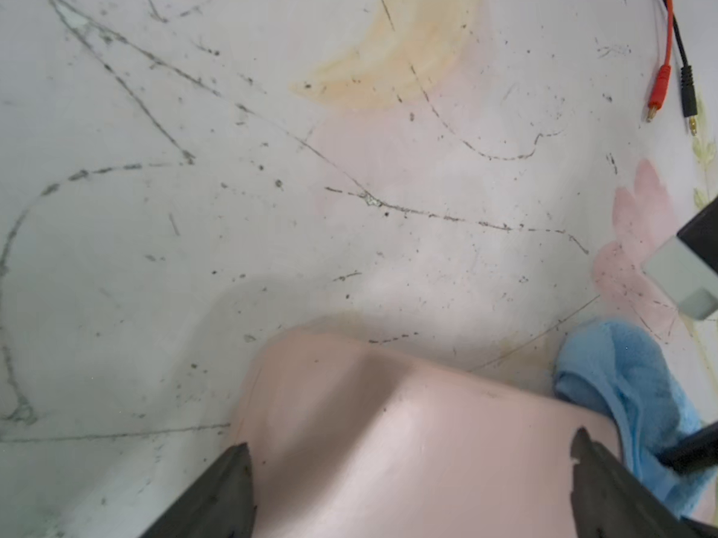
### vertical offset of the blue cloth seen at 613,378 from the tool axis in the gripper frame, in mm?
Down by 53 mm

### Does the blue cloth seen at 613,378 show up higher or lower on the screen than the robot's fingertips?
Higher

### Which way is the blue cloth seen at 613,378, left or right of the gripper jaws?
Right

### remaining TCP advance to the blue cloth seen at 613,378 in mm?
~81 mm

